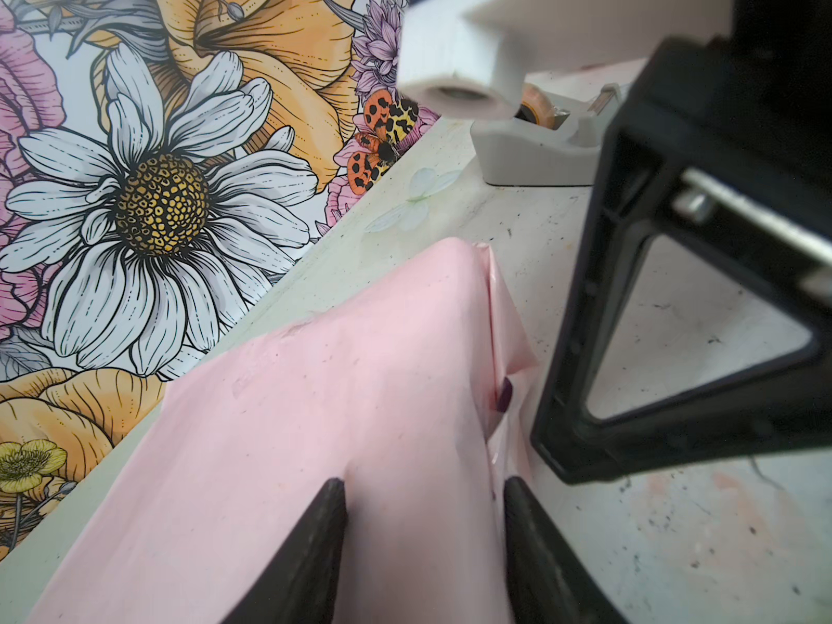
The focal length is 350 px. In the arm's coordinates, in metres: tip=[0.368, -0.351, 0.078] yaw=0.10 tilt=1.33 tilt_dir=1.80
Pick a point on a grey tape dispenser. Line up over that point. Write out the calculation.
Grey tape dispenser: pixel (529, 154)
Where the gripper would land: (423, 503)
Offset right in the image ≈ 0.070 m
Offset up in the image ≈ 0.231 m
Image right, in the arm's axes = (cos(yaw), sin(yaw)) = (cos(0.10), sin(0.10)) = (0.995, 0.100)
Image up, in the arm's axes = (-sin(yaw), cos(yaw)) = (-0.100, 0.995)
Move = offset right * image right + offset up * image up = 0.070 * (0.995, 0.100) + 0.231 * (-0.100, 0.995) = (0.047, 0.237) m
Goal = tip + move = (0.368, -0.351) + (0.047, 0.237) = (0.415, -0.114) m
Length of the move = sqrt(0.047^2 + 0.237^2) = 0.242 m
Lined up before the move (within 0.02 m)? 0.242 >= 0.02, so no
